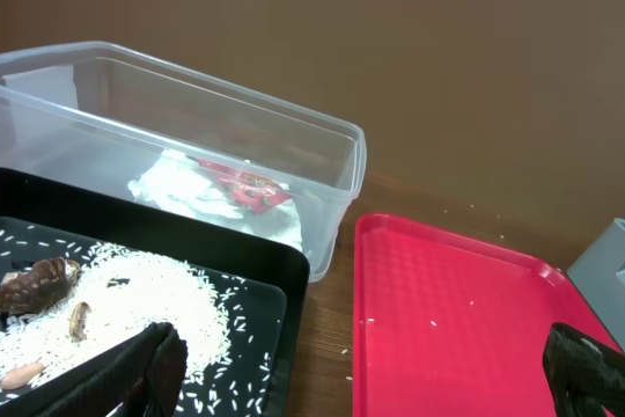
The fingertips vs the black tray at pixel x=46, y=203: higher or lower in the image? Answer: lower
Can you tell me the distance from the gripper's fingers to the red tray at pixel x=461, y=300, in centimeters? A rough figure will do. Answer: 34 centimeters
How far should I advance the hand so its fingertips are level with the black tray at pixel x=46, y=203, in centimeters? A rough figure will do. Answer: 20 centimeters
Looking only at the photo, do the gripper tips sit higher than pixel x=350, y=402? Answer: yes
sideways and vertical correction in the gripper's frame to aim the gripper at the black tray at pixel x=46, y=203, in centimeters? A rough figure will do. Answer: 25 centimeters to the left / 5 centimeters down
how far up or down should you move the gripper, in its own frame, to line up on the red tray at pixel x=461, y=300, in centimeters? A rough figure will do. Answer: 20 centimeters down
